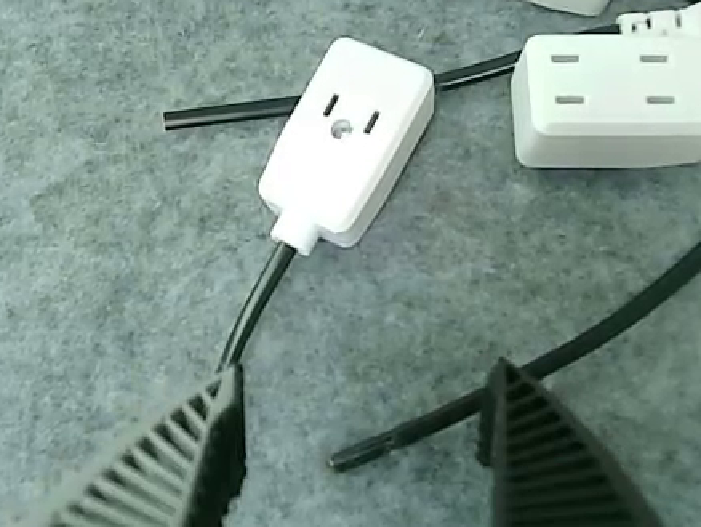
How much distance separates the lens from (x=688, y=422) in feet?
0.613

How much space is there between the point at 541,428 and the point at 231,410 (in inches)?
1.98

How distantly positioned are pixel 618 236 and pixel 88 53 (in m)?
0.163

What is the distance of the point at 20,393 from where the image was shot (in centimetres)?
19.5

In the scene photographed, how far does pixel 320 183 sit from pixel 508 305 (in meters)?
0.059

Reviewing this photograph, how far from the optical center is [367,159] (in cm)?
18.2

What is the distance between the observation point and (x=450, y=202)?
19.9cm

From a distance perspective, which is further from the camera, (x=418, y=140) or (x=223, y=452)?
(x=418, y=140)

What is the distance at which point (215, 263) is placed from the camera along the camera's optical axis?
0.202 meters

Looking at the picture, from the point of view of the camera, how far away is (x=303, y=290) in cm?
19.4

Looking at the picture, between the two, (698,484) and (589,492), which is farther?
(698,484)

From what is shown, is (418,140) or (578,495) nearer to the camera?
(578,495)

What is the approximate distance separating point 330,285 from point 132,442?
0.316 feet

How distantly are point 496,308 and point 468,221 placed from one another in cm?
2.4

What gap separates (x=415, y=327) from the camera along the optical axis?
0.192 m

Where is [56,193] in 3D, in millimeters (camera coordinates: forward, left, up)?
(208, 86, 21)

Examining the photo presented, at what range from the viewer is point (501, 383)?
0.130 meters

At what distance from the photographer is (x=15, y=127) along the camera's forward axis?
21.3cm

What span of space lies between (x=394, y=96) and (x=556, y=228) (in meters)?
0.056

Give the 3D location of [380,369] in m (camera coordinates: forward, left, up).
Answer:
(0.190, -0.008, -0.027)

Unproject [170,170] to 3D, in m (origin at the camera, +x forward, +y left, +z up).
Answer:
(0.209, 0.052, 0.027)
